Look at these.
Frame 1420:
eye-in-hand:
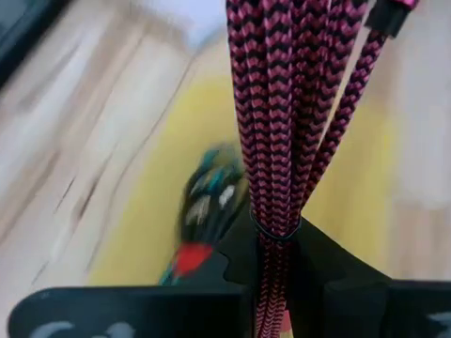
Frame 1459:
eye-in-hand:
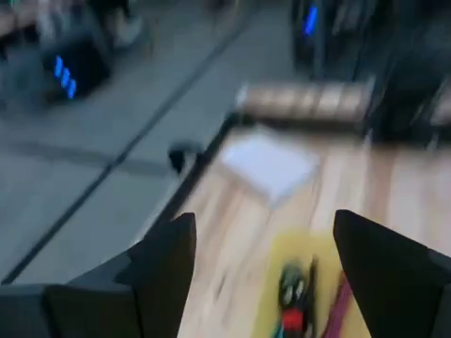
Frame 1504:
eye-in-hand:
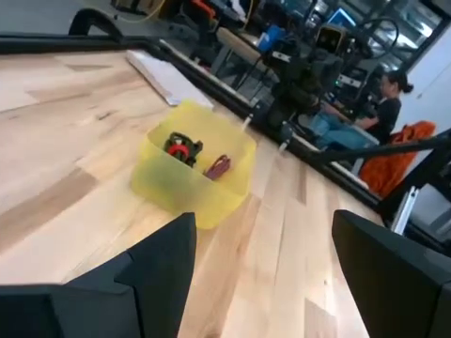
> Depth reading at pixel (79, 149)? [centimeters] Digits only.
35.0
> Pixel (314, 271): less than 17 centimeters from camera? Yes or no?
No
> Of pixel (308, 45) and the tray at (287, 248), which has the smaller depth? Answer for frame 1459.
tray at (287, 248)
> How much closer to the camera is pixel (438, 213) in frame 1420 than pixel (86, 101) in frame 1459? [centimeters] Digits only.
303.5
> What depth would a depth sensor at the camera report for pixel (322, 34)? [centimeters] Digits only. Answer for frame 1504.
56.6
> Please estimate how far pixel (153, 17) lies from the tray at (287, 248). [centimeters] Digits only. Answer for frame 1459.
528.5
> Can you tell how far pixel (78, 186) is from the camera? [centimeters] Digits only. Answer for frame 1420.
24.8
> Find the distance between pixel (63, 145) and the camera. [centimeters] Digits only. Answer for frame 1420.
26.8
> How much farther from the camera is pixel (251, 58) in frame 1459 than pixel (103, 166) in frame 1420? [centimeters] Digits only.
278.7
